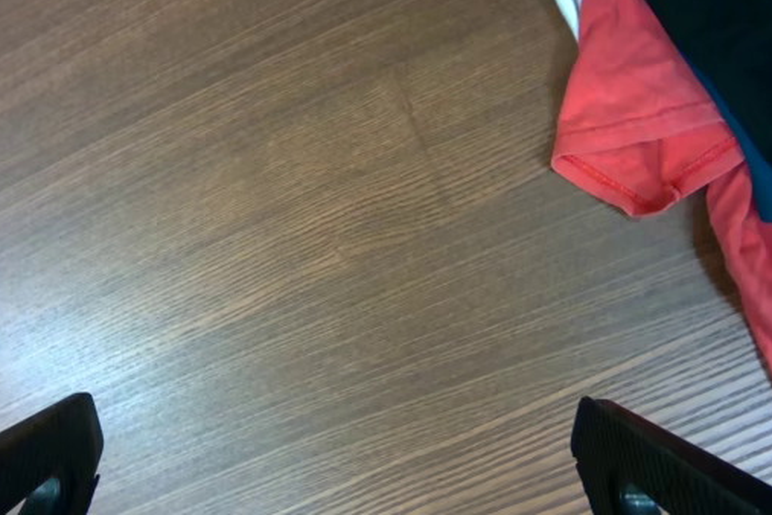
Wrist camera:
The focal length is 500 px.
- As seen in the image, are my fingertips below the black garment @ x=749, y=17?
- Yes.
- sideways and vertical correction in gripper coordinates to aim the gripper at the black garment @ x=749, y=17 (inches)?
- Shift 8.8in right and 2.8in up.
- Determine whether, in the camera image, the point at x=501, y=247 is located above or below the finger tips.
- The point at x=501, y=247 appears above the finger tips in the camera image.
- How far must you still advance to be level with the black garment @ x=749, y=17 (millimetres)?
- Roughly 231mm ahead of the tips.
